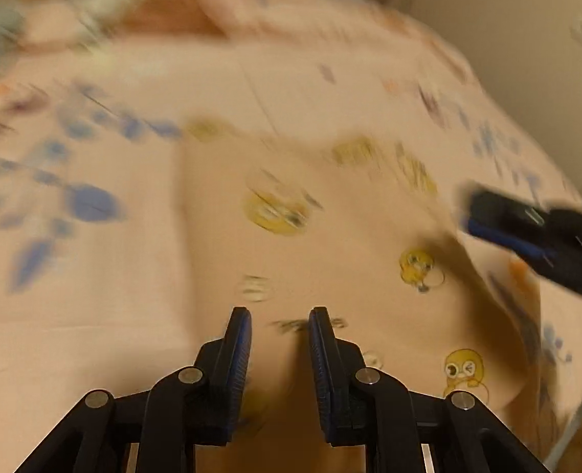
Question: What's the distance to point (504,402) from the camera position?
Answer: 136 mm

Question: Answer this for the image: point (175,62) closer to the camera than point (45,275)? Write 1 for yes and 0 for no.
Answer: 0

Question: What is the distance between point (175,62) and point (52,418), measured point to point?
Answer: 413 mm

Question: Camera distance of point (536,333)?
Answer: 196 mm

Question: Of point (534,357) and point (392,58), which sits deeper in the scene?
Answer: point (392,58)

Question: What's the z-distance of point (52,418) from the camera?
Answer: 98 mm

Question: How far is point (536,333) to point (45,275)?
Answer: 362 mm

